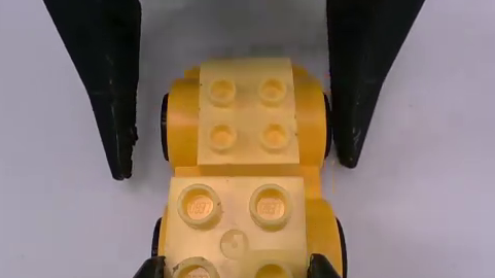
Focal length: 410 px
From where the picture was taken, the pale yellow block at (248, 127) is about 13 centimetres away.
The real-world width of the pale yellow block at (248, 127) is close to 3 centimetres.
